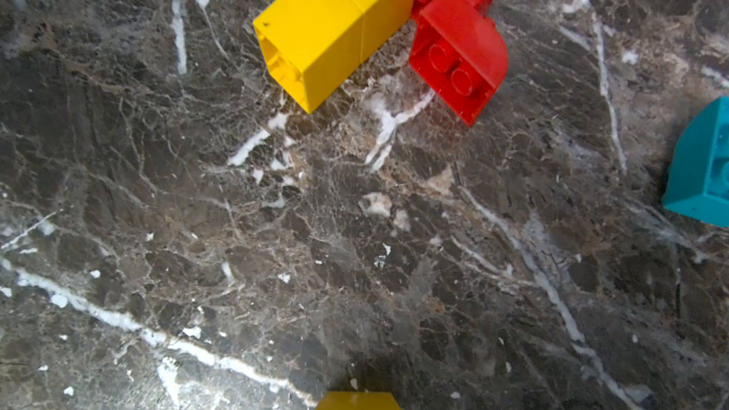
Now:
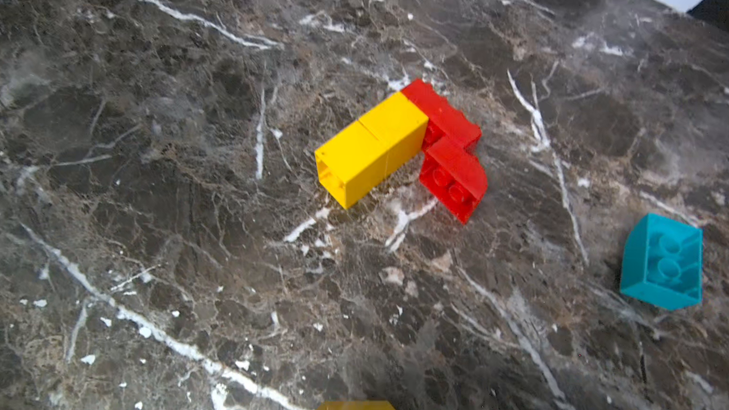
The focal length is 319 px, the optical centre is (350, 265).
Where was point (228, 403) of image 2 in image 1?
[180, 379]
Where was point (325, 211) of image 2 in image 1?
[282, 118]
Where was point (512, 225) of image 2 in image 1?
[533, 125]
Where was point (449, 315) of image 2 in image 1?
[449, 251]
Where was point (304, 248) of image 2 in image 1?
[257, 173]
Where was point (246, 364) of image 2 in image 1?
[197, 331]
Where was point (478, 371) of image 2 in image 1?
[483, 318]
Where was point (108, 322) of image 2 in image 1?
[8, 291]
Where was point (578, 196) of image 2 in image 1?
[621, 77]
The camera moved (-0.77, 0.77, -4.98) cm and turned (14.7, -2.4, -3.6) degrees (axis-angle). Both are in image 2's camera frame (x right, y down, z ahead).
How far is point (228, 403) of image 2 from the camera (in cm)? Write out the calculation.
Match in image 1: (180, 379)
Lens distortion: small, but non-square pixels can throw off triangulation
Estimated depth ≈ 19.1 cm
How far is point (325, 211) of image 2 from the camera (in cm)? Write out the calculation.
Match in image 1: (282, 118)
Lens distortion: small, but non-square pixels can throw off triangulation
Estimated depth ≈ 23.3 cm
